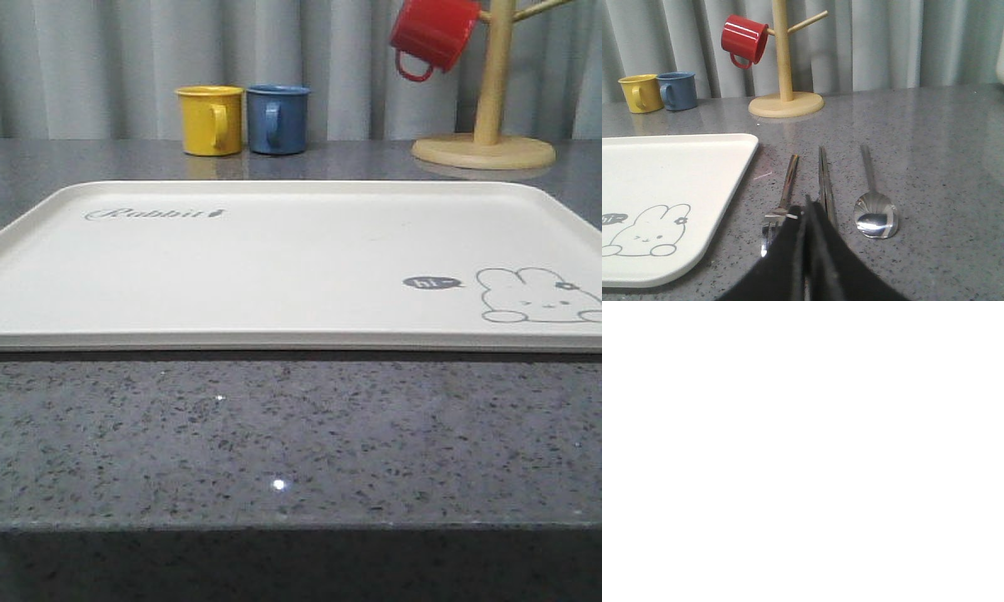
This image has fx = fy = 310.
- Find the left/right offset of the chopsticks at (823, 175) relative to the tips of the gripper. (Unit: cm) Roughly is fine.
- 2 cm to the right
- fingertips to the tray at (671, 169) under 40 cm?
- yes
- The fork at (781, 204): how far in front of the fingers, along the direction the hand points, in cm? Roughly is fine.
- around 16 cm
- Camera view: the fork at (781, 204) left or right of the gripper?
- left
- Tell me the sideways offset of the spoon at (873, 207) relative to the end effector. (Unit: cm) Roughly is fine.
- 6 cm to the right
